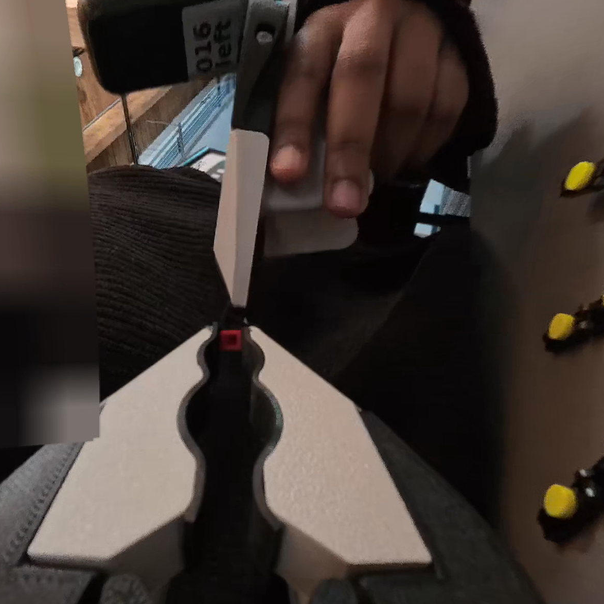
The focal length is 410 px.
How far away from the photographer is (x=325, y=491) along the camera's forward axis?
7.2cm

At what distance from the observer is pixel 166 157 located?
4727 millimetres

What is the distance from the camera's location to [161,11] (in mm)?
210

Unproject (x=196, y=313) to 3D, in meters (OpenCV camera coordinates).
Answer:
(-0.063, 0.009, 0.236)

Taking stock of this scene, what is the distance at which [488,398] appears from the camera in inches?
7.39

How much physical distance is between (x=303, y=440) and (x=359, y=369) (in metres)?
0.096

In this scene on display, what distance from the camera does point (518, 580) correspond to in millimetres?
62

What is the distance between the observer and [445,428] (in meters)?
0.158

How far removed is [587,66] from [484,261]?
8.8cm

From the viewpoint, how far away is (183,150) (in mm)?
4923

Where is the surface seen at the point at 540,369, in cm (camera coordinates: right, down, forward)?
(8.1, 2.6, 15.9)

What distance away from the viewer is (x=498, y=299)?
8.61 inches

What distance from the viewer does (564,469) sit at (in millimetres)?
125

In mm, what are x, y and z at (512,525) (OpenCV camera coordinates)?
(67, 74, 138)

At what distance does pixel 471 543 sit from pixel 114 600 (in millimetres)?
56

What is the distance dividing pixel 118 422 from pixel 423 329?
0.140 meters
